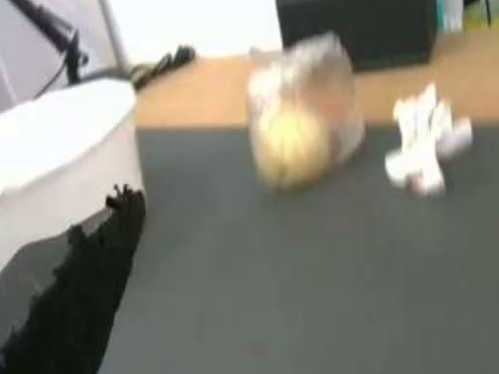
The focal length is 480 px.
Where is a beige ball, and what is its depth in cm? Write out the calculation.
Location: (290, 137)
Edge pixels: (254, 155), (330, 134)
Apparent size = sqrt((330 - 254)^2 + (155 - 134)^2) = 79 px
Actual size ≈ 7.1 cm
Depth = focal length * actual size / apparent size = 480 * 7.1 / 79 = 43.1 cm
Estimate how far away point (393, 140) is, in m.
0.47
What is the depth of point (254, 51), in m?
0.85
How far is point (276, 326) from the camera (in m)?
0.32
